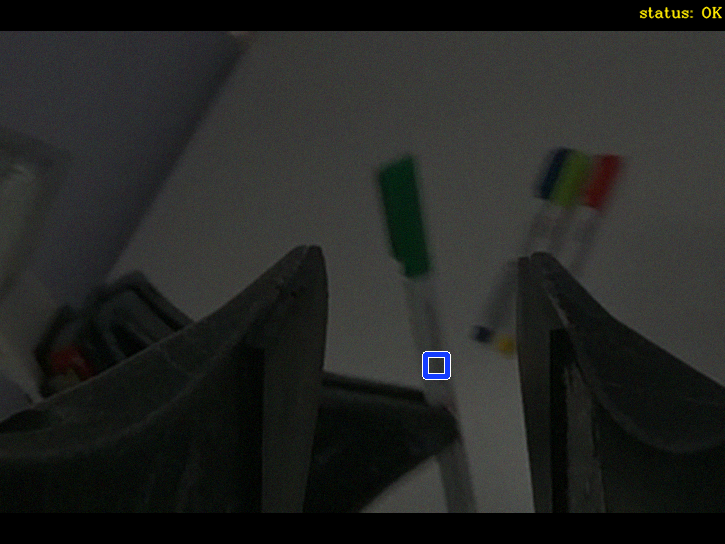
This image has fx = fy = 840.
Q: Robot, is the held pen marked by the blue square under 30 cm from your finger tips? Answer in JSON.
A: {"value": true}
